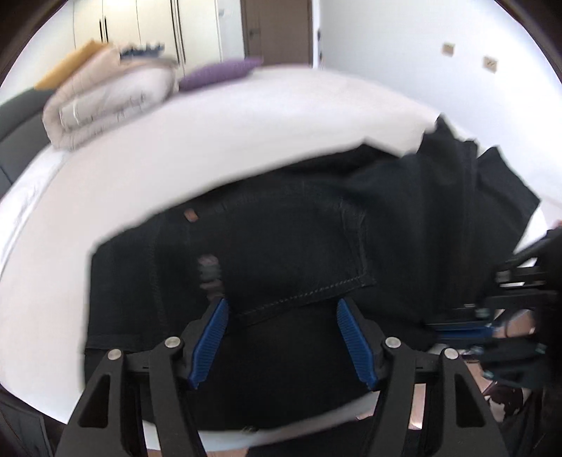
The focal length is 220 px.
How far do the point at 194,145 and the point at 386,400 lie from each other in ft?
1.385

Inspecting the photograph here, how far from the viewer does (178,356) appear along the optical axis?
0.228ft

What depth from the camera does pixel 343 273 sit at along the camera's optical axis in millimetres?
132

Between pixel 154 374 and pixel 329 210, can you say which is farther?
pixel 329 210

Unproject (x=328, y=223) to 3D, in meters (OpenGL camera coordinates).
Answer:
(0.037, 0.009, -0.151)

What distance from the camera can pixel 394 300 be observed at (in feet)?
0.411

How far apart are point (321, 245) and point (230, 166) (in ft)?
0.670

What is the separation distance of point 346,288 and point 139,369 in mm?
120

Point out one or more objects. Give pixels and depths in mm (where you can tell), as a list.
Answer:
- purple pillow (218, 72)
- round white bed (211, 141): 355 mm
- rolled beige duvet (105, 102)

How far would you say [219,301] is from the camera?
0.115 m

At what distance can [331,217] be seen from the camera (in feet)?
0.503

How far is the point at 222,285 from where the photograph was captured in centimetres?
13.4

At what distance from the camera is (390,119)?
1.235ft

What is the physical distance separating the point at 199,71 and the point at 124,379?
3.526 ft

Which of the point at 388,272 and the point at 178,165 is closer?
the point at 388,272

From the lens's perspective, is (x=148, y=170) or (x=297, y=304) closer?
(x=297, y=304)

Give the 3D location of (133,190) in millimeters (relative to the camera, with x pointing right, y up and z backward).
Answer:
(-233, 75, -287)

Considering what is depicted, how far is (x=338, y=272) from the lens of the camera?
132 mm
